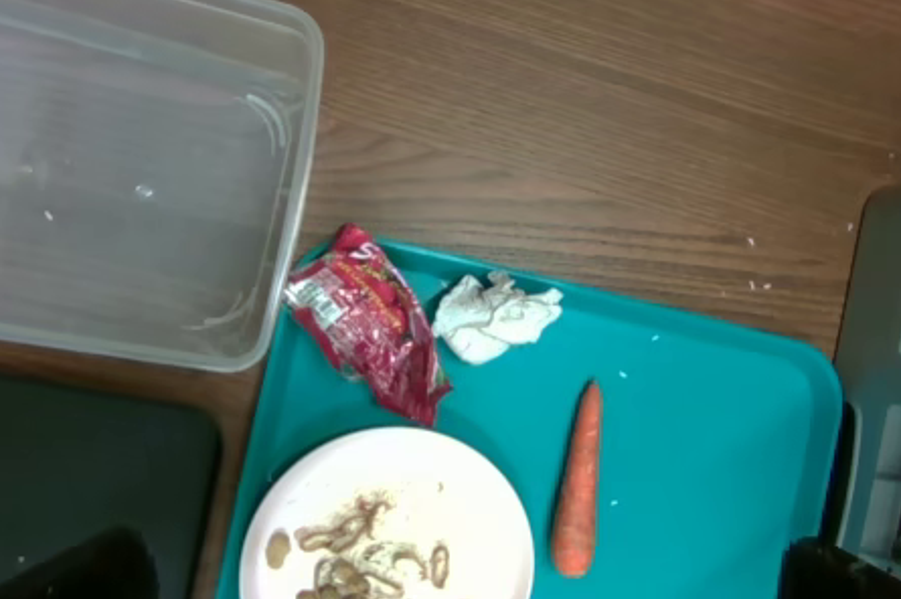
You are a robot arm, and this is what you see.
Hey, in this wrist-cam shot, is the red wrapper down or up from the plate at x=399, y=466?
up

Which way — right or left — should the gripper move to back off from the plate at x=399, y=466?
right

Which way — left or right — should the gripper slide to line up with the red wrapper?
left

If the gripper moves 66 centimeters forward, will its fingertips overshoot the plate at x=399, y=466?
yes

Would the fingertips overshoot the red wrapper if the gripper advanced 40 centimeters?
yes

